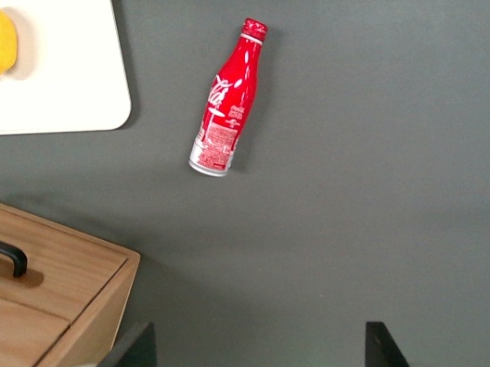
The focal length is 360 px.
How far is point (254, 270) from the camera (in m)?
0.551
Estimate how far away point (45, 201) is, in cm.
51.1
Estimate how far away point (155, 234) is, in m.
0.529
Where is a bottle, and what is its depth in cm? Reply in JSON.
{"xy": [232, 92], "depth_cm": 41.0}
